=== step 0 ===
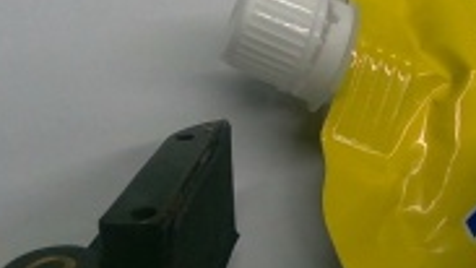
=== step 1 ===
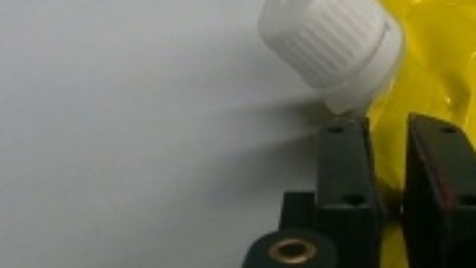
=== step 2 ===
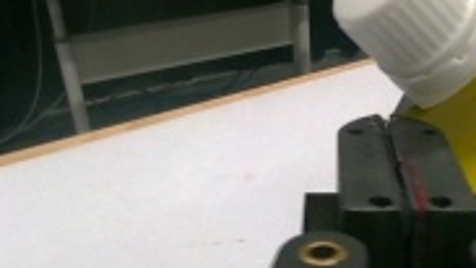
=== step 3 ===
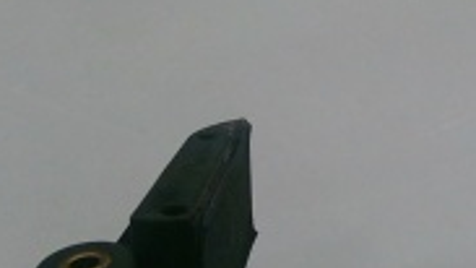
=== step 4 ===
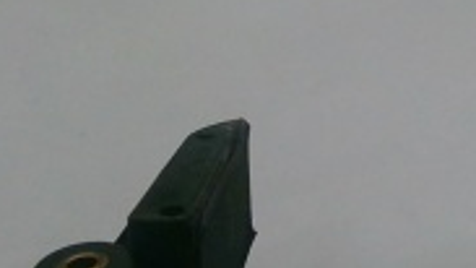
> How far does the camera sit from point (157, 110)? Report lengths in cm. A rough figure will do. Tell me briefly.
Somewhere near 24 centimetres.
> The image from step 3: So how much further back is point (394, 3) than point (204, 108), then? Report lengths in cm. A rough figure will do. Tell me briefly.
Around 5 centimetres deeper.
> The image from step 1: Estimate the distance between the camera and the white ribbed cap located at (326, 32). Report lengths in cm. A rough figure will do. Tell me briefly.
Around 9 centimetres.
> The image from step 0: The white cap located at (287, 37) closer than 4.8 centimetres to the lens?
No
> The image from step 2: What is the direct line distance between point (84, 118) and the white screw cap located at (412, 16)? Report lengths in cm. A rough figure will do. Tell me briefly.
Estimated: 171 centimetres.
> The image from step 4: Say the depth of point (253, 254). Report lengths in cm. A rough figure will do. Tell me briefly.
Roughly 18 centimetres from the viewpoint.
